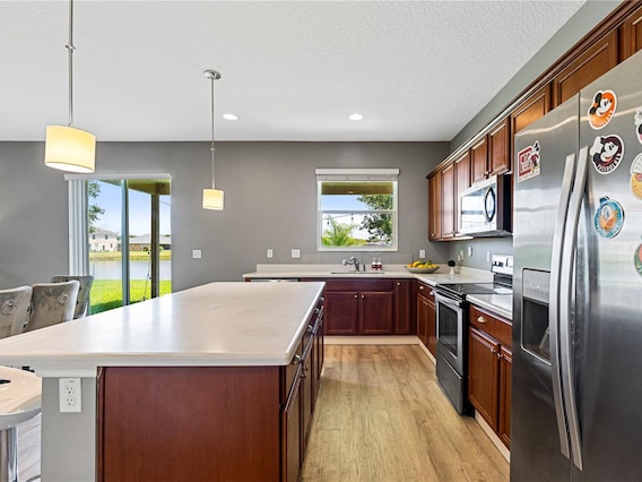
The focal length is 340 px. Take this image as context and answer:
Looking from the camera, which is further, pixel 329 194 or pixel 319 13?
pixel 329 194

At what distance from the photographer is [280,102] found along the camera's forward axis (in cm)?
347

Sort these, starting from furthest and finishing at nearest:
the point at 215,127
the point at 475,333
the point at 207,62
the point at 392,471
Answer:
1. the point at 215,127
2. the point at 207,62
3. the point at 475,333
4. the point at 392,471

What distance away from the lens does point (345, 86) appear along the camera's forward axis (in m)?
3.08

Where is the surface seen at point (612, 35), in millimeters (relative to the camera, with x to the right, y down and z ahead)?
(1313, -925, 1455)

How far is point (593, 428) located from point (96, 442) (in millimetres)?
1557

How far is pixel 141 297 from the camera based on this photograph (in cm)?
519

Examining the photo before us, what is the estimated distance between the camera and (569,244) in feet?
3.36

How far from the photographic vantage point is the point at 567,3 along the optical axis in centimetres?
199

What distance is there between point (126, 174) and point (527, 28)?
502 centimetres

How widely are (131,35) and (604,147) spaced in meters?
2.84

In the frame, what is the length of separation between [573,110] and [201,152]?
467 cm

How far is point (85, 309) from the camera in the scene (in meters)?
3.69

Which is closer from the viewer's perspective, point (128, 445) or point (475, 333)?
point (128, 445)

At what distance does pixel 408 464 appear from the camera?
6.17 feet

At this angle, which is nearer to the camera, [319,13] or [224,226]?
[319,13]

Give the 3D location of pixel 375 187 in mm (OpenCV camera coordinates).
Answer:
(809, -785, 4870)

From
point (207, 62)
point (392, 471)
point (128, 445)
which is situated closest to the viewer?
point (128, 445)

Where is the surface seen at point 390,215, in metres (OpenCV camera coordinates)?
(1.03, -0.37, 4.88)

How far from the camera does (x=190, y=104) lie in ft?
11.8

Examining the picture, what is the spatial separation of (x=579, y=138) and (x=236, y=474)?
1550 mm

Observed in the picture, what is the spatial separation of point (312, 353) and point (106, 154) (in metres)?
4.59

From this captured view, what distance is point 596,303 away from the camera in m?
0.97
